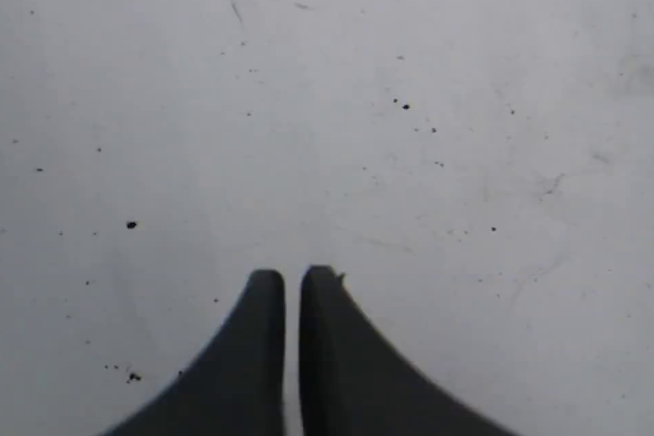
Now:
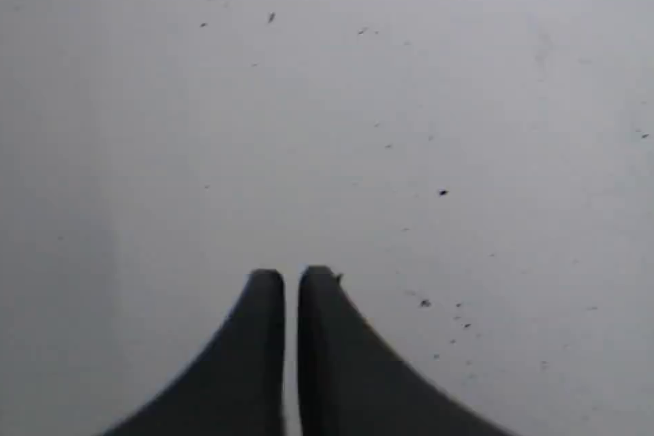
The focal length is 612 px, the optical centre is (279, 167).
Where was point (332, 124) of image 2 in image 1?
out of view
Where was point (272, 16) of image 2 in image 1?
out of view
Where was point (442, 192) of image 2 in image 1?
[130, 224]
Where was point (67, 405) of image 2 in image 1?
out of view
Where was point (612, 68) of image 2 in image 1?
[342, 14]
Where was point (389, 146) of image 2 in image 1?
[38, 170]
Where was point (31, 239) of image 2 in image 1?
out of view
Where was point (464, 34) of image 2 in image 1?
out of view
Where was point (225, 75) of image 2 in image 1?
out of view
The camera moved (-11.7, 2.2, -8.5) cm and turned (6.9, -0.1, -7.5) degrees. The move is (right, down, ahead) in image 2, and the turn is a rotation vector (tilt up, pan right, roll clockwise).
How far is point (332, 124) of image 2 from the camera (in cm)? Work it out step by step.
In image 1: out of view, so can't triangulate
Depth by eye ≈ 26.2 cm
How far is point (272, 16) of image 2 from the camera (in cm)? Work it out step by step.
In image 1: out of view, so can't triangulate
Depth by eye ≈ 25.8 cm
